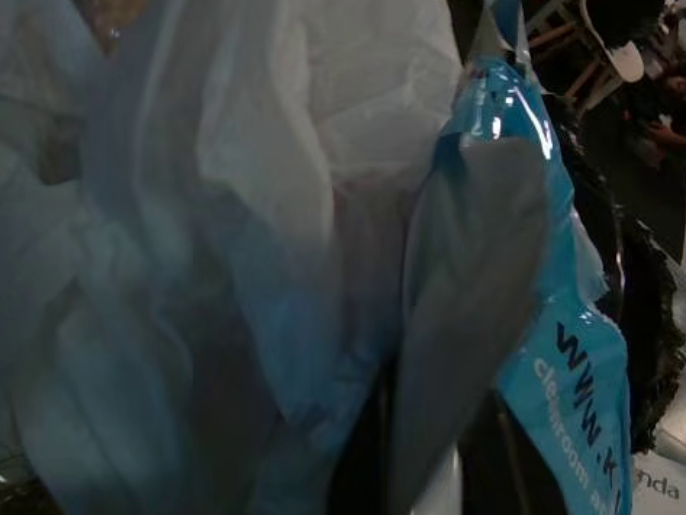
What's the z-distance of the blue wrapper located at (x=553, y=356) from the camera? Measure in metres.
Approx. 0.090 metres

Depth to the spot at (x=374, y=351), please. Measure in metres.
Approx. 0.095 metres

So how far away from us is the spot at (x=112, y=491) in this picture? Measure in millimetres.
Approx. 101 millimetres

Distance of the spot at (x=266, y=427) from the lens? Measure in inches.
Approx. 3.9 inches

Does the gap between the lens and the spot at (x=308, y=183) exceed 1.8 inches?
Yes

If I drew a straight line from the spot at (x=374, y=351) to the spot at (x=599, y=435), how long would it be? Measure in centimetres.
Approx. 5.9 centimetres

